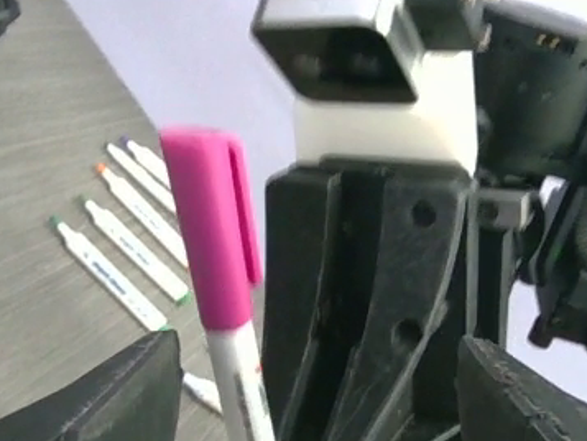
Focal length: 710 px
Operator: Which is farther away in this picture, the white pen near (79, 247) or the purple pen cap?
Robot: The white pen.
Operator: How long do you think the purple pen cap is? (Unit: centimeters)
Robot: I'd put the purple pen cap at 4.0 cm.
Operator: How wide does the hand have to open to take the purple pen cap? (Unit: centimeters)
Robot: Around 1.3 cm, I'd say.
